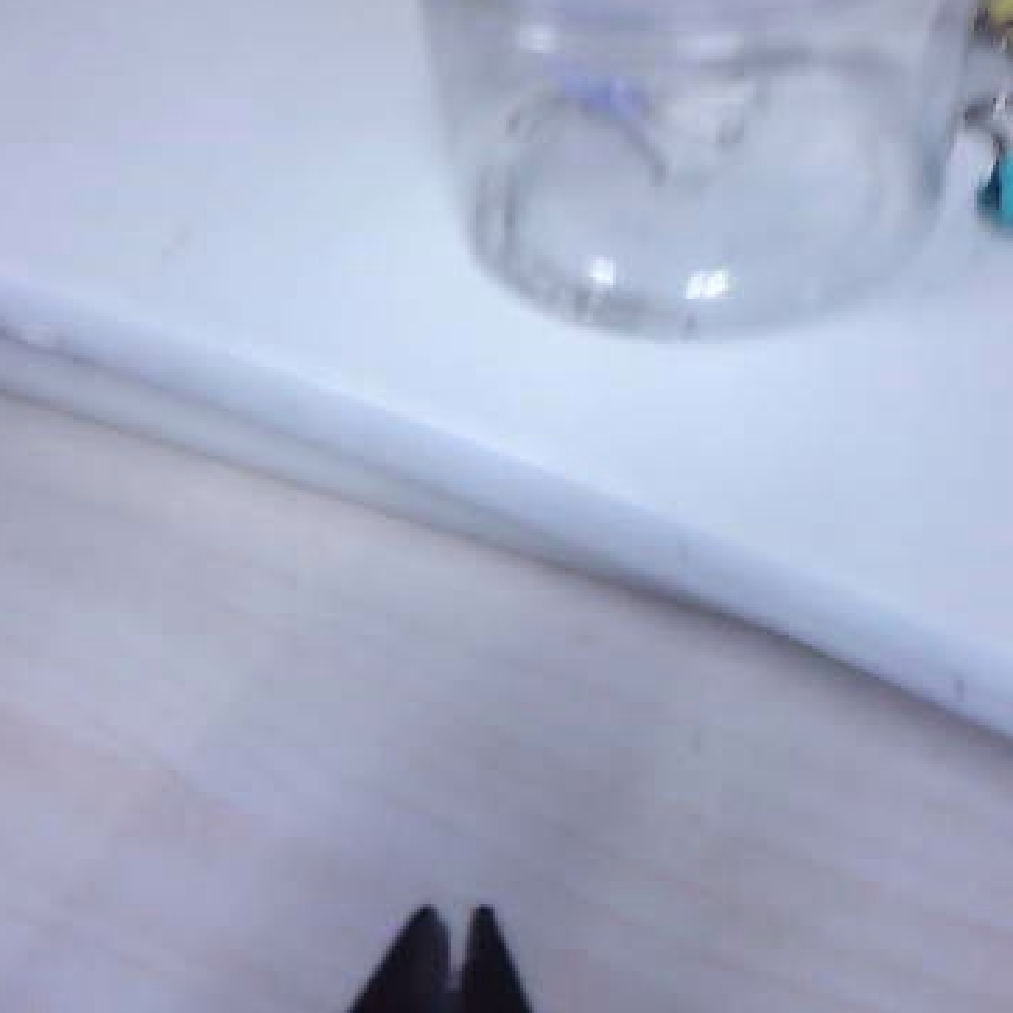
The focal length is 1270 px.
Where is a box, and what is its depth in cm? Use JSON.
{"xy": [692, 74], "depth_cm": 20.0}
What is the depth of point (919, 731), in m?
0.235
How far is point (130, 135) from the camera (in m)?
0.295
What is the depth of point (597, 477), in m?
0.206
